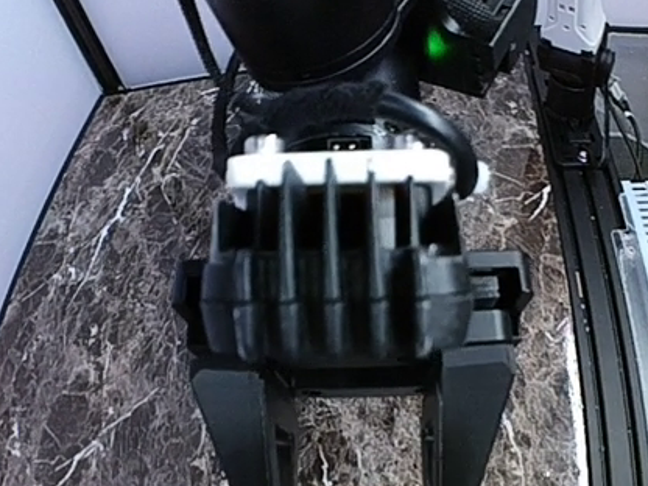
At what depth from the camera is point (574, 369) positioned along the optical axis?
1.479 feet

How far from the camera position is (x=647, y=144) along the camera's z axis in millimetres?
579

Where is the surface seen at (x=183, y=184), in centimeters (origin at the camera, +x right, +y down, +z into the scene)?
(-19.0, -7.8, 70.1)

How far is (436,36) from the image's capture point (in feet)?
0.621

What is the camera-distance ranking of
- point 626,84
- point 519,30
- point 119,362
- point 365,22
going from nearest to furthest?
1. point 365,22
2. point 519,30
3. point 119,362
4. point 626,84

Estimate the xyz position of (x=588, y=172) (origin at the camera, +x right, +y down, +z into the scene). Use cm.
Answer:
(31.0, -8.5, 57.3)

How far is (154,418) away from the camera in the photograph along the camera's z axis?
1.689 ft

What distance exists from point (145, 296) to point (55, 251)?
190 millimetres

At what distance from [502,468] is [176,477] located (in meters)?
0.305

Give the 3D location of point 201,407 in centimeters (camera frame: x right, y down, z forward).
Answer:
(-3.3, 4.3, 13.4)

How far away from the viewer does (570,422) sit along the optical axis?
1.387 feet

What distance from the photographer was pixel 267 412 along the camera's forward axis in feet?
0.438

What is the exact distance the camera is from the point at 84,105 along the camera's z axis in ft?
2.865

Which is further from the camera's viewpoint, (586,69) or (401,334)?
(586,69)

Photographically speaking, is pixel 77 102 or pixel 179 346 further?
pixel 77 102

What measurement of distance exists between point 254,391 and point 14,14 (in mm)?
822

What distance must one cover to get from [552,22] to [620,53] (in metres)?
0.295

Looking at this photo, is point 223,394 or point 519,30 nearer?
point 223,394

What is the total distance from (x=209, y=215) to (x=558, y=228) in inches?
16.30

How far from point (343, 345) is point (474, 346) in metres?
0.033

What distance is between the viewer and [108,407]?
532mm

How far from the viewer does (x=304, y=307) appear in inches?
5.06

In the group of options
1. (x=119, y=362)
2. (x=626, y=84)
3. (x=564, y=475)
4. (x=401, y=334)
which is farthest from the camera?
(x=626, y=84)
